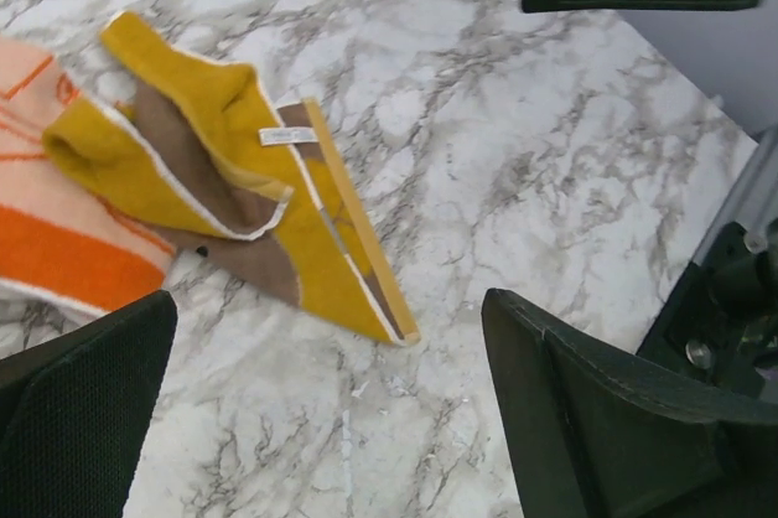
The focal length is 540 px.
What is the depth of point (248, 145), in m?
0.469
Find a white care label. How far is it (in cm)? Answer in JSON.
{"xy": [281, 135], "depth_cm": 48.2}
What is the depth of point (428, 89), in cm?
56.8
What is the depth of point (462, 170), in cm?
54.2
